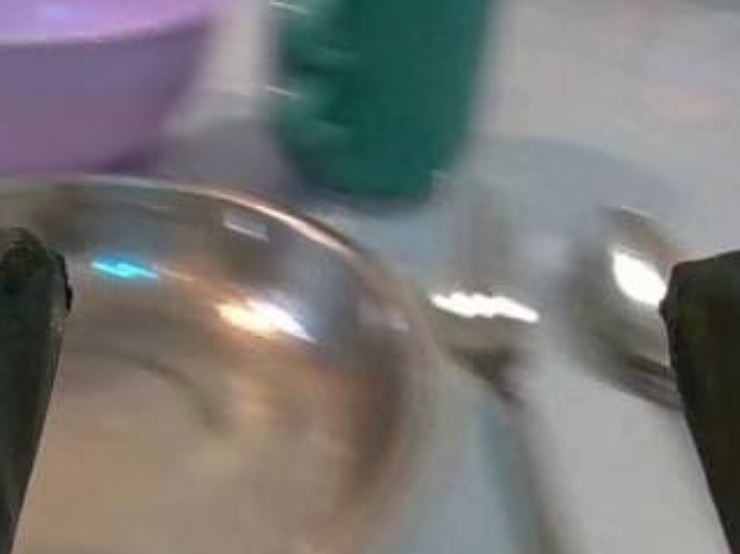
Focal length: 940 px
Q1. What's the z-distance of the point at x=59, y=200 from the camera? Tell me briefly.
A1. About 10.1in from the camera.

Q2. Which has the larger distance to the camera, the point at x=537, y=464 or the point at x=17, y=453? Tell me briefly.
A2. The more distant is the point at x=537, y=464.

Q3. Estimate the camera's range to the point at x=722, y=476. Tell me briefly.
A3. Looks like 3.7in.

